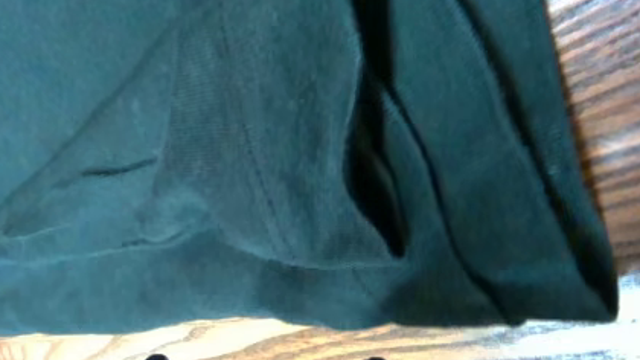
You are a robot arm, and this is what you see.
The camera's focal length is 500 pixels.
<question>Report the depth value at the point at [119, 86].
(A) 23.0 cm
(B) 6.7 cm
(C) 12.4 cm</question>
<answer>C</answer>
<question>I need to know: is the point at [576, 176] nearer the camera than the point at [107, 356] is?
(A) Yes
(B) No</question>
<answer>A</answer>
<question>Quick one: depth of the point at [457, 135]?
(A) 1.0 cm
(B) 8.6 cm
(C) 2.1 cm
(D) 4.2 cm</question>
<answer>B</answer>
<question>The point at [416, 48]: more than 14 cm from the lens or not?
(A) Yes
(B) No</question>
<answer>B</answer>
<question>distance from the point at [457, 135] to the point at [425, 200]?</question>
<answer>1.4 cm</answer>
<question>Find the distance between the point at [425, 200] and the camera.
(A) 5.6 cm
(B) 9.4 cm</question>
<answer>B</answer>
